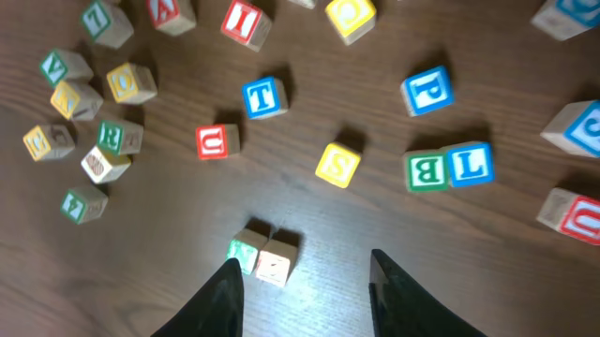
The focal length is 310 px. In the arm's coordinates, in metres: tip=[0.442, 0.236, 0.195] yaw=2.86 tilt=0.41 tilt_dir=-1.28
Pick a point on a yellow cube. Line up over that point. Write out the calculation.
Yellow cube: pixel (336, 168)
Spot straight below the gripper: (348, 186)
Gap right in the image ~ -0.008 m
Gap up in the image ~ 0.020 m
Image right, in the arm's axes = (cos(yaw), sin(yaw)) = (cos(2.86), sin(2.86)) = (-0.961, 0.278)
Image up, in the arm's axes = (-sin(yaw), cos(yaw)) = (-0.278, -0.961)
Move = gap right * image right + gap up * image up = -0.008 * (-0.961, 0.278) + 0.020 * (-0.278, -0.961) = (0.002, -0.021) m
New position = tip + move = (0.442, 0.236) + (0.002, -0.021) = (0.444, 0.215) m
Distance to move = sqrt(0.002**2 + (-0.021)**2) = 0.021 m
Lined up to begin with (within 0.02 m)? 0.021 >= 0.02, so no
